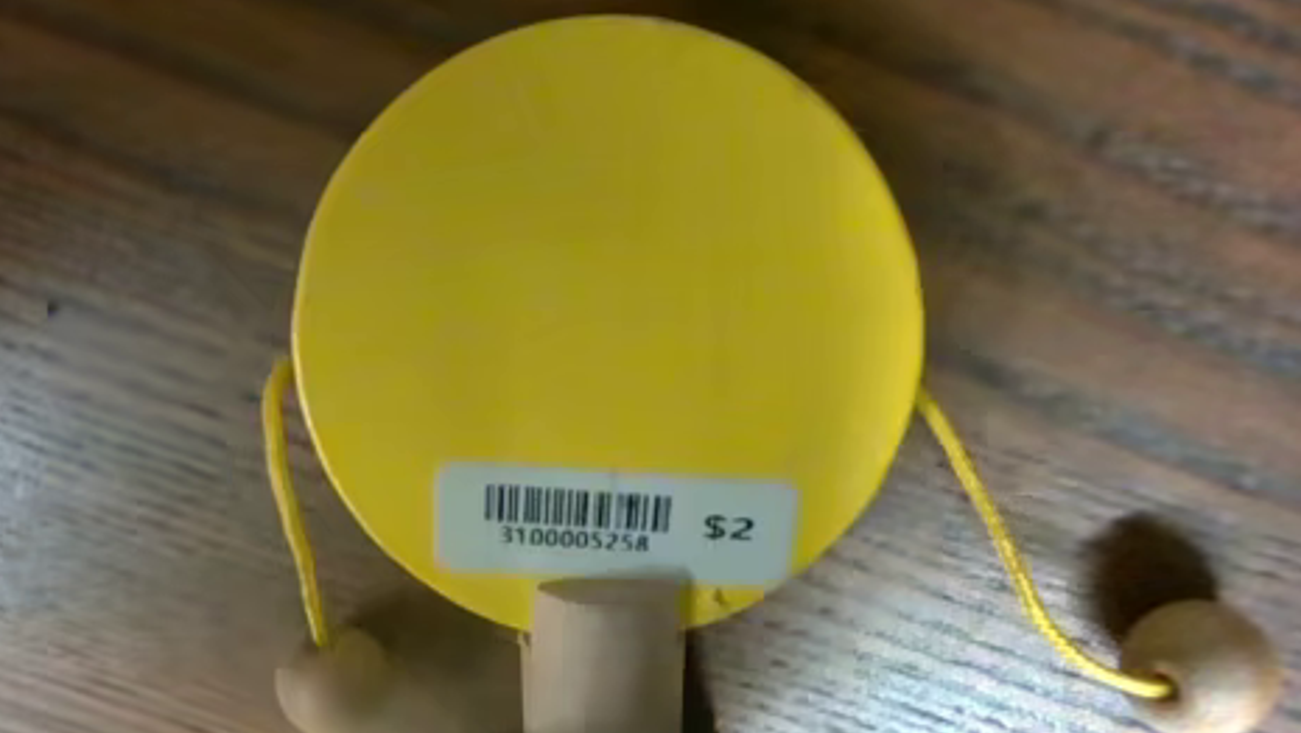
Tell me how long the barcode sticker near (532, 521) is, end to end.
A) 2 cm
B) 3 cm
B
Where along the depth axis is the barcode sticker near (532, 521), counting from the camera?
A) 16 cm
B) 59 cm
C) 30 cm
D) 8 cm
D
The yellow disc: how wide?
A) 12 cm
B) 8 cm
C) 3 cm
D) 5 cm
D
